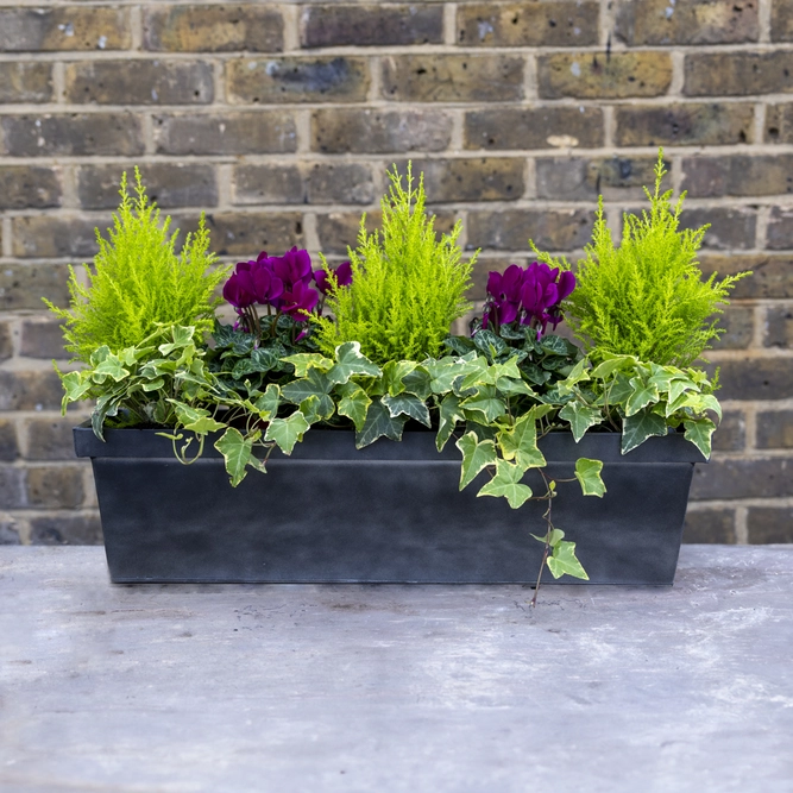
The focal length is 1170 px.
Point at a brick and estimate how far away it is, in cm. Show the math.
Pixel: (139, 82)
Edge pixels: (65, 82), (213, 82)
Size in pixels = 213 - 65 = 148 px
True size ≈ 19.7 cm
Distance = focal length × true size / size in pixels = 1170 × 19.7 / 148 = 155.7 cm
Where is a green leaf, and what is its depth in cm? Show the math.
Pixel: (235, 453)
Edge pixels: (233, 427), (235, 486)
Size in pixels = √((235 - 233)² + (486 - 427)²) = 59 px
True size ≈ 5.8 cm
Distance = focal length × true size / size in pixels = 1170 × 5.8 / 59 = 115.0 cm
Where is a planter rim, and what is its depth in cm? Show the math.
Pixel: (397, 452)
Edge pixels: (74, 438), (702, 457)
Size in pixels = √((702 - 74)² + (457 - 438)²) = 628 px
True size ≈ 61.8 cm
Distance = focal length × true size / size in pixels = 1170 × 61.8 / 628 = 115.1 cm
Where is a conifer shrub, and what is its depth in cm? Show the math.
Pixel: (647, 288)
Edge pixels: (647, 362), (661, 150)
Size in pixels = √((661 - 647)² + (362 - 150)²) = 212 px
True size ≈ 21.8 cm
Distance = focal length × true size / size in pixels = 1170 × 21.8 / 212 = 120.3 cm
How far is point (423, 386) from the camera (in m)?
1.153
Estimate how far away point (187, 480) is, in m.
1.165
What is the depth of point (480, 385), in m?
1.145
